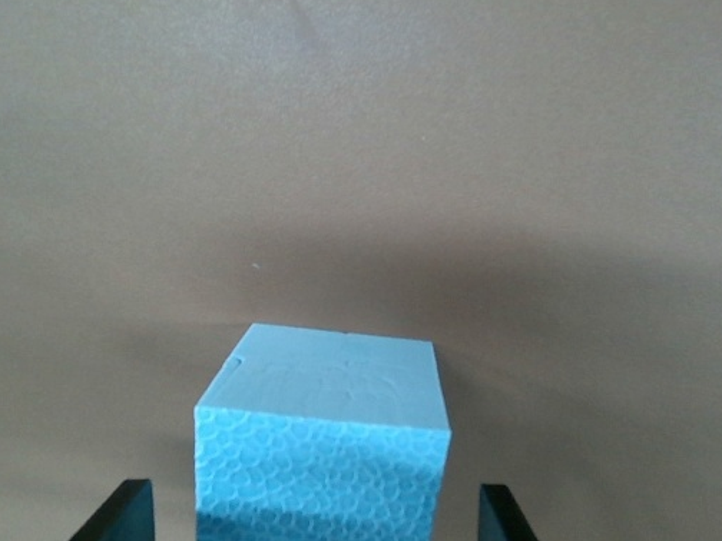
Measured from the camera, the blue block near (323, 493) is 12.0 centimeters away.
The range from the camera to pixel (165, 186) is 17.4 centimeters.
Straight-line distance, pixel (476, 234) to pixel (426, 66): 5.2 centimeters.
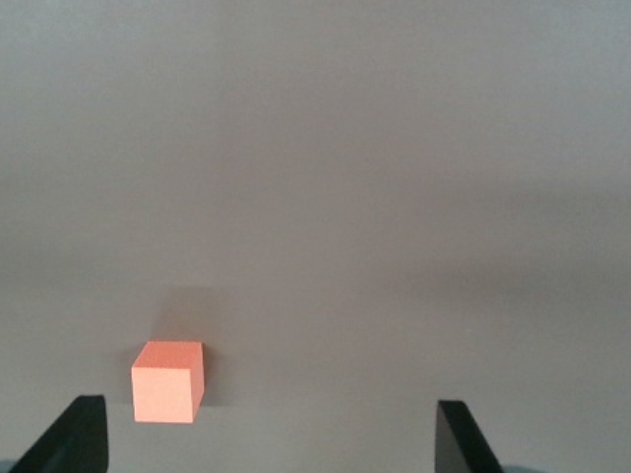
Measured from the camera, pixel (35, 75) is 53.8 centimeters away.
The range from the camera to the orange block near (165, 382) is 57.3 centimeters.
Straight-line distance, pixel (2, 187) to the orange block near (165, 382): 26.3 centimeters.
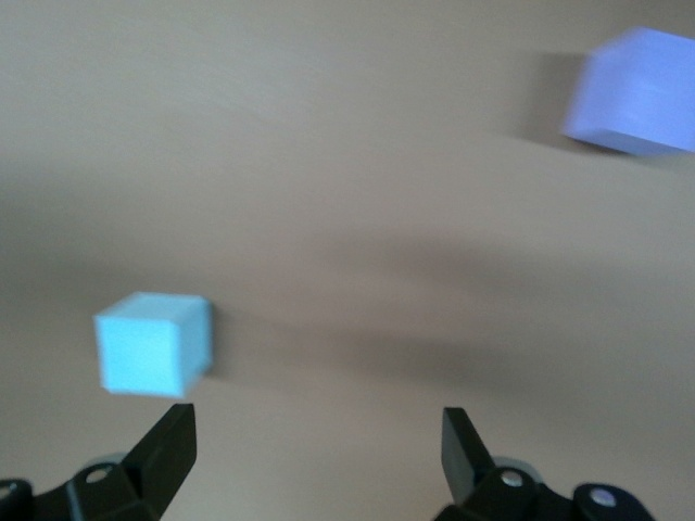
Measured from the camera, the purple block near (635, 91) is 25.7 centimeters away.
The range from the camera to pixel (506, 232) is 33.9 centimeters.
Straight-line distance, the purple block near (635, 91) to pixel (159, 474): 31.7 centimeters.
